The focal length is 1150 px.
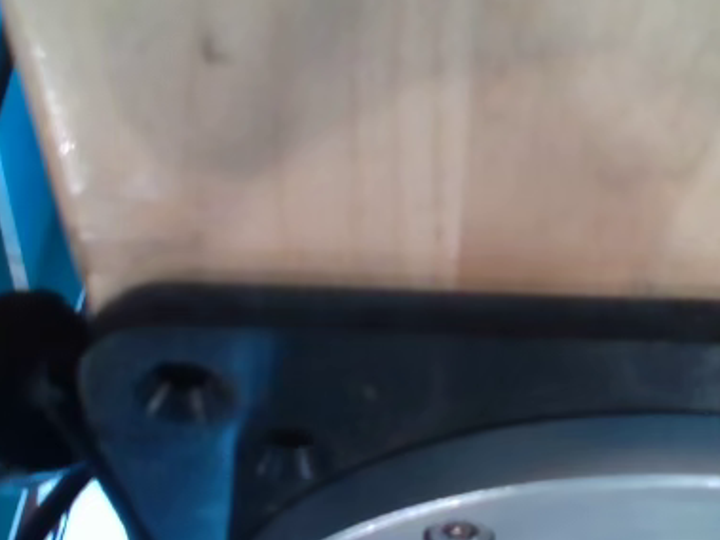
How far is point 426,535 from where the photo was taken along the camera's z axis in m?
0.141

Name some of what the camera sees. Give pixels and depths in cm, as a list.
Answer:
- wooden tabletop [496,63]: 10.8 cm
- black base plate [496,377]: 13.2 cm

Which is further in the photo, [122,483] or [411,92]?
[122,483]

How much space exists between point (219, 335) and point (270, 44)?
36 mm

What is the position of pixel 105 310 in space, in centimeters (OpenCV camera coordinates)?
(-3.0, 0.5, 13.5)

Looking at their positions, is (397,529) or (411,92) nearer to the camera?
(411,92)

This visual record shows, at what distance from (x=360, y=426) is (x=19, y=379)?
43 millimetres

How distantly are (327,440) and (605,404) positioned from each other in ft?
0.113

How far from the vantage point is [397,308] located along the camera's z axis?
0.130 m

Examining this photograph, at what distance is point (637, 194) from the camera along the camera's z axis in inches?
4.70

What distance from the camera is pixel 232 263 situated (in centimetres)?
12.9

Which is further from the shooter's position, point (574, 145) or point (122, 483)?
point (122, 483)

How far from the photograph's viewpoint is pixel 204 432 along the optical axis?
14.4cm

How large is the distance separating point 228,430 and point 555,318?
4.3 centimetres

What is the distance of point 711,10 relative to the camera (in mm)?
103

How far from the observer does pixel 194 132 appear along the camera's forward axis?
11.5cm

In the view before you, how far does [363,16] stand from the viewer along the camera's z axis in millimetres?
105

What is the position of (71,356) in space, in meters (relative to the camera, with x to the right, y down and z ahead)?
(-0.037, 0.011, 0.147)
